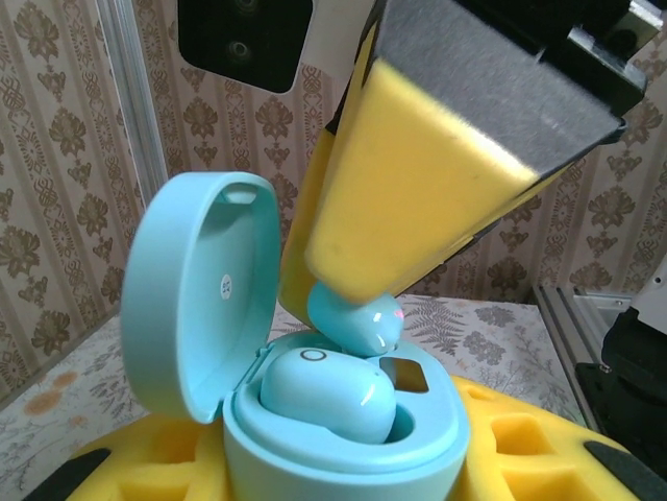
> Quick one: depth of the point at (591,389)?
about 49.1 centimeters
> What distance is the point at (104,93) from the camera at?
about 68.0 centimeters
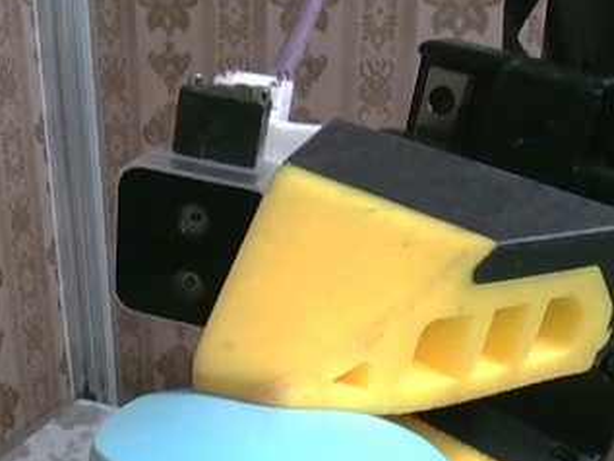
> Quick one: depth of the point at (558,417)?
about 15.1 centimeters
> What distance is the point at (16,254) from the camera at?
about 77.1 centimeters
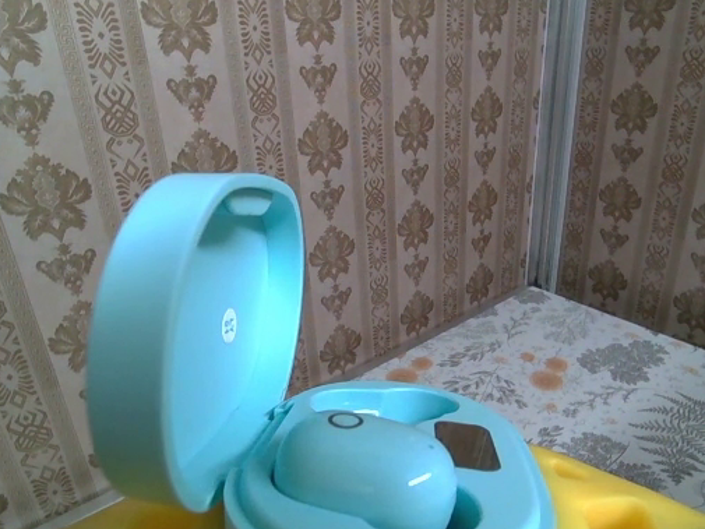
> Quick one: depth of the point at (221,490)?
about 6.4 centimeters
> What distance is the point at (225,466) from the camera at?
about 6.8 centimeters
